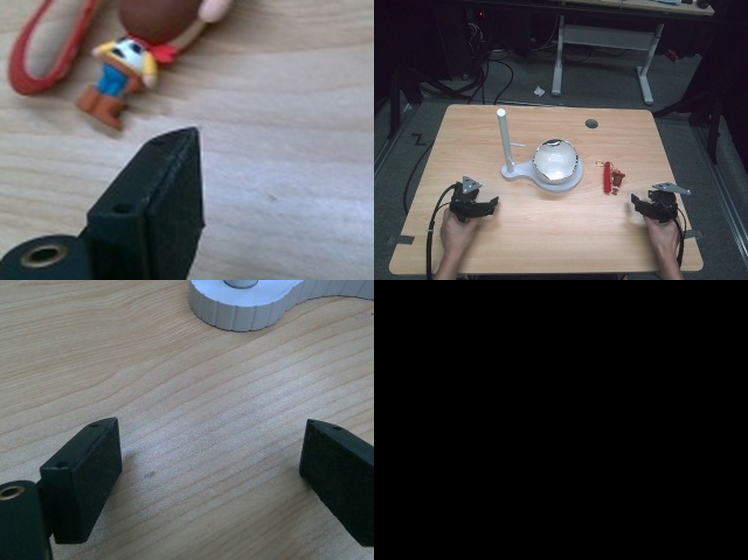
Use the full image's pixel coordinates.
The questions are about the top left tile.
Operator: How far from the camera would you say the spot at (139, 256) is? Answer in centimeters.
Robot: roughly 7.0 centimeters
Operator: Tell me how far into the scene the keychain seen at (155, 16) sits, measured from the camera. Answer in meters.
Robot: roughly 0.140 meters
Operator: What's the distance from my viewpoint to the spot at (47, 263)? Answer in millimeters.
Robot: roughly 67 millimeters
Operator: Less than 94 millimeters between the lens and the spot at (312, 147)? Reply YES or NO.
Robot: NO
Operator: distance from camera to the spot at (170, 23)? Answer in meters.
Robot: roughly 0.140 meters
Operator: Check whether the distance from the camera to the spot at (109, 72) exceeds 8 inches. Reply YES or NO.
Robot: NO
